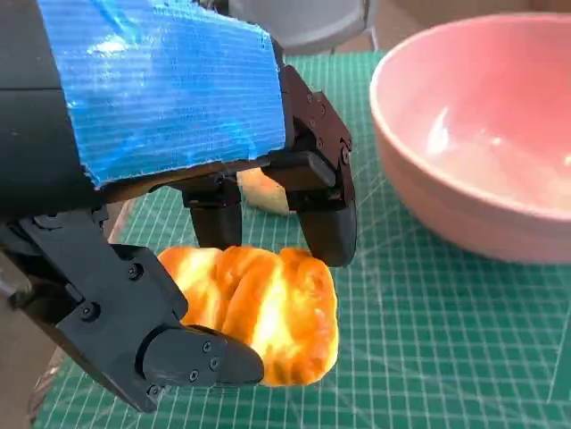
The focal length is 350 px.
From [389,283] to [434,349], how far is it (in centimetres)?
4.9

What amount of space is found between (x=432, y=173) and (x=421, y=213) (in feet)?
0.149

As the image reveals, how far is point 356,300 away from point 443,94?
0.182m

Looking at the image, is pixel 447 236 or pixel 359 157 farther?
pixel 359 157

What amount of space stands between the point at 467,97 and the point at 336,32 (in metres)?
0.838

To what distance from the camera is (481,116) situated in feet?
0.953

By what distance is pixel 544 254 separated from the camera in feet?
0.568

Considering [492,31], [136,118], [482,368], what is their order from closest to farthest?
[136,118] < [482,368] < [492,31]

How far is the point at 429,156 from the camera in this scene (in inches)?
11.27

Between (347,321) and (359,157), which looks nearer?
(347,321)

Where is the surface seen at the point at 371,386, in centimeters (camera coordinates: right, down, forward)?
(5.0, 9.7, 19.9)

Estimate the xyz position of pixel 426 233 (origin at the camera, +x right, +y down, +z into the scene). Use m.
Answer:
(0.106, 0.012, 0.259)

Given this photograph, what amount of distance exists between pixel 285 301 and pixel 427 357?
0.387 ft

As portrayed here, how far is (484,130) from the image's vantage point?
0.960 feet

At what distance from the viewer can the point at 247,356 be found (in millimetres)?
108

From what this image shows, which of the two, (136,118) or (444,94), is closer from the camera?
(136,118)

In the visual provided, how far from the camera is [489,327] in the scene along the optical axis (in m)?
0.211

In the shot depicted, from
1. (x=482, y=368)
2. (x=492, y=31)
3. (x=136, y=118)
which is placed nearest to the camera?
(x=136, y=118)

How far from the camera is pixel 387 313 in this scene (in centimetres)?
22.5

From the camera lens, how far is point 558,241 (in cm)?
16.0

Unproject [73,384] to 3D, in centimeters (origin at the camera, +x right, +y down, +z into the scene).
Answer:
(-13.5, 10.8, 22.2)

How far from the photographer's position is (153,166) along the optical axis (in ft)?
0.211

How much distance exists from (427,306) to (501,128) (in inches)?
6.71
